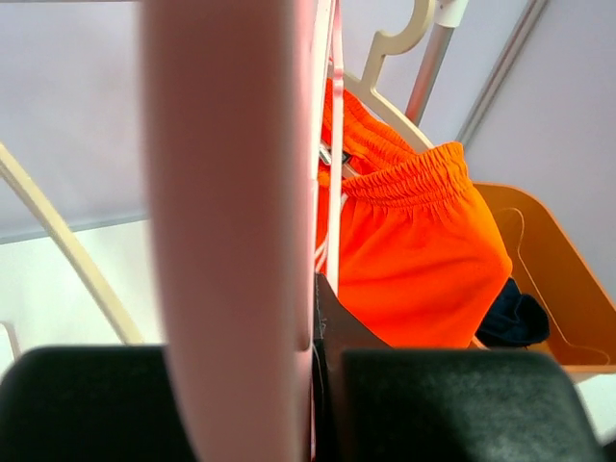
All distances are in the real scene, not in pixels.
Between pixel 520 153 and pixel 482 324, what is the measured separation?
19.20 inches

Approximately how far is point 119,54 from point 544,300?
0.84m

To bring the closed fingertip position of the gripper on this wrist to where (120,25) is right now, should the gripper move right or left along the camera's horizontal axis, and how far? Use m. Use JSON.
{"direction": "left", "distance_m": 0.260}

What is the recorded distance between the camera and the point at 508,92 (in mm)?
883

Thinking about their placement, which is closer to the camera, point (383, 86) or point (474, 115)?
point (383, 86)

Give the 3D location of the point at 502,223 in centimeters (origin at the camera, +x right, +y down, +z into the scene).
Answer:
(41.4, -2.3, 79.9)

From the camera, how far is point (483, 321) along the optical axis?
61.6 centimetres

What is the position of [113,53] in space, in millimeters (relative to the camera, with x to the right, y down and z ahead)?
(-284, -262, 537)

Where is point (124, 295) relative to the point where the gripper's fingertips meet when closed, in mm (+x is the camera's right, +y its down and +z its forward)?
(-315, 84, 490)

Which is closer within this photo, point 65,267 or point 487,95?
point 65,267

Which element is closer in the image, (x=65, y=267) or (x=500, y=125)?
(x=65, y=267)

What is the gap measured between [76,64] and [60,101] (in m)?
0.07

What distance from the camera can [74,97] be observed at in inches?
22.04

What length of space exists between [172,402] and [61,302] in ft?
2.33

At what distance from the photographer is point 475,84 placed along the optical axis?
35.44 inches

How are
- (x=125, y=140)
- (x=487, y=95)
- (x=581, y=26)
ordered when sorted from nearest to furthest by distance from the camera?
(x=125, y=140) → (x=581, y=26) → (x=487, y=95)

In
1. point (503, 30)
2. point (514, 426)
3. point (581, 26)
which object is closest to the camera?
point (514, 426)

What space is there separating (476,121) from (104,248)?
919 mm

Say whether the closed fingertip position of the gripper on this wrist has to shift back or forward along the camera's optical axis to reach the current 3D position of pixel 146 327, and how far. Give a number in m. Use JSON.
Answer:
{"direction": "forward", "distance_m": 0.458}

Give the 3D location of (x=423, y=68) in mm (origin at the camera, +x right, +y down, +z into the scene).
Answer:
(119, -173, 389)

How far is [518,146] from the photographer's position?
89.0 centimetres

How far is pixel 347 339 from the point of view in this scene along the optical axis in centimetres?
8.4

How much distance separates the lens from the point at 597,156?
0.74 metres

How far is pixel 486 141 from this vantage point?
0.97 metres

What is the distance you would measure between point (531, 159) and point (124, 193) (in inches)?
35.14

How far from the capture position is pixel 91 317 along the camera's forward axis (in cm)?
60.4

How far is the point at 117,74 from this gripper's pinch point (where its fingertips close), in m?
0.57
